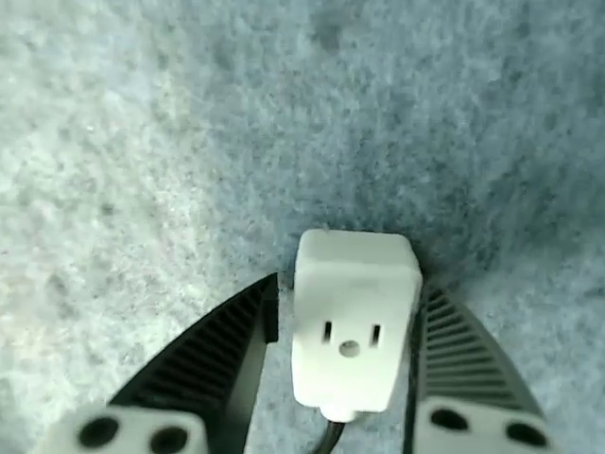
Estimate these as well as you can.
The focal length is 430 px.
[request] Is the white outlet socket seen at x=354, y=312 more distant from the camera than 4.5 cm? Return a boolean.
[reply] True
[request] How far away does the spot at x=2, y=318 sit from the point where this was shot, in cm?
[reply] I'd estimate 12.7 cm.
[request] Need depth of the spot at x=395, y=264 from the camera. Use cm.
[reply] The spot at x=395, y=264 sits about 10.0 cm away.
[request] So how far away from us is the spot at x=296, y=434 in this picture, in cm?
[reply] Estimated at 14.9 cm.
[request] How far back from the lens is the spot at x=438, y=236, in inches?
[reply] I'd estimate 4.5 in.
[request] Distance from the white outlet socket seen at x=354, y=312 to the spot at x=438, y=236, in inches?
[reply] About 1.2 in.
